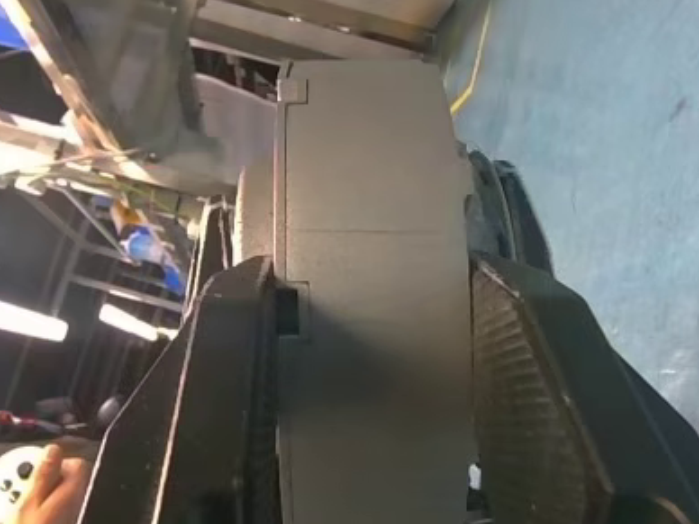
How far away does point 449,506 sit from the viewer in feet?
0.325

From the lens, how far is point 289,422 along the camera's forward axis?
93 millimetres

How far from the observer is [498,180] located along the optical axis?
0.382 ft

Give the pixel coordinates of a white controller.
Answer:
(22,492)

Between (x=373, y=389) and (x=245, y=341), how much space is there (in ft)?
0.081

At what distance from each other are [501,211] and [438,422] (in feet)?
0.114

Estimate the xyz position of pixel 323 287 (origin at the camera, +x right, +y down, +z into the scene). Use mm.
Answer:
(-3, 3, 91)

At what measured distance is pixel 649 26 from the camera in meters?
0.345

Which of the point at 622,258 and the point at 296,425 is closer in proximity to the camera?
the point at 296,425

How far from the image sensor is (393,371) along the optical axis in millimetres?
92

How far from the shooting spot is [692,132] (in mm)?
283

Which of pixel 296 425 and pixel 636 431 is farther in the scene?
pixel 296 425

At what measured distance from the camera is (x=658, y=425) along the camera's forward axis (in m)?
0.068

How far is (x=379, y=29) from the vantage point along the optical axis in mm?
1112

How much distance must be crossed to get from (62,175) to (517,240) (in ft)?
3.551

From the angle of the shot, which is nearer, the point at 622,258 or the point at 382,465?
the point at 382,465

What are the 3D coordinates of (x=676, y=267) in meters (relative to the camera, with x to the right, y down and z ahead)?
(0.119, 0.001, 0.272)

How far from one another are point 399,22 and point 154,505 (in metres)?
1.138
